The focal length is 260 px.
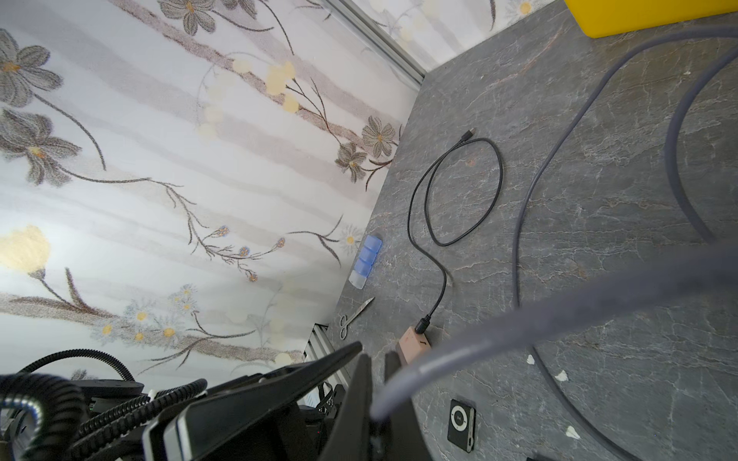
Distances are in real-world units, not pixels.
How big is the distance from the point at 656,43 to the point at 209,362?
904 mm

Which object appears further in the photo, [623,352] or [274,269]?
[274,269]

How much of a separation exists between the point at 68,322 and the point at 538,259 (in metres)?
0.801

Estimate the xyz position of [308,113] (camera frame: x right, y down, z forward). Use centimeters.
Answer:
(-16.2, -25.4, 64.2)

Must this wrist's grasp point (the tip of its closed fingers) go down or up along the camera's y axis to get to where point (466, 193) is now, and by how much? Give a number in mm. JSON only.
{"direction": "up", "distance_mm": 99}

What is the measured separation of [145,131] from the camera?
1.664 ft

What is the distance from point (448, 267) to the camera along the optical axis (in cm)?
40.6

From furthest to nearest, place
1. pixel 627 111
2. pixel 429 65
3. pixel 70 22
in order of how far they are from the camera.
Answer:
1. pixel 429 65
2. pixel 70 22
3. pixel 627 111

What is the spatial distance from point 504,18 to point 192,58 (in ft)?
2.064

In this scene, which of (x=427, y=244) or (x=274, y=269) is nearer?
(x=427, y=244)

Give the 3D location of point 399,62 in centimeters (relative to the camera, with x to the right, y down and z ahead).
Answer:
(7.0, -41.5, 71.5)

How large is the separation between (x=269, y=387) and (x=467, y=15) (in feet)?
2.227

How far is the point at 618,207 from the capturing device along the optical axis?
25.6 cm

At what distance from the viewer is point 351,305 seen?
1.983 ft

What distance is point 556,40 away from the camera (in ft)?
1.282

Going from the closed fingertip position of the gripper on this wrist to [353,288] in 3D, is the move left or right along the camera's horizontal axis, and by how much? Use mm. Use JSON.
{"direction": "left", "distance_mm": 52}

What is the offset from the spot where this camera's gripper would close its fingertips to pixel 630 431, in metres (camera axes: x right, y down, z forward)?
(0.197, 0.100, 0.106)

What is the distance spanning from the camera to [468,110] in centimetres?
50.6

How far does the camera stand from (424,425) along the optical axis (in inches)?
13.61

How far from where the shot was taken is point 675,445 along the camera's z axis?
0.182 meters

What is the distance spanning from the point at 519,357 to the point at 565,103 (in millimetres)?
304

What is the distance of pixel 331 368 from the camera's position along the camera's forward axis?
127 mm

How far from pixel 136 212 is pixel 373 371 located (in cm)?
54.5

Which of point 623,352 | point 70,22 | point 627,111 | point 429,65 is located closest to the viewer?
point 623,352

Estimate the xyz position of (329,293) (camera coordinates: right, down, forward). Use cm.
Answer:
(-12.4, 18.0, 72.2)

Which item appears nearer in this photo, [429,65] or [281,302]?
[281,302]

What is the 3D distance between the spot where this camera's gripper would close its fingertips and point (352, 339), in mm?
496
